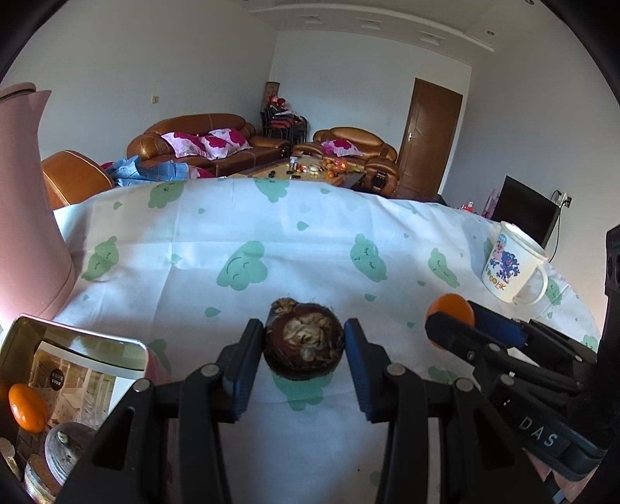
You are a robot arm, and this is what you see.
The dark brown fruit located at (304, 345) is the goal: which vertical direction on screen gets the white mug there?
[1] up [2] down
[2]
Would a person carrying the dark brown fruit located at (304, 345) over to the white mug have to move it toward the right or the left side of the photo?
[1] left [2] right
[2]
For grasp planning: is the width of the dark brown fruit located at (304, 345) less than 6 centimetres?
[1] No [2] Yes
[2]
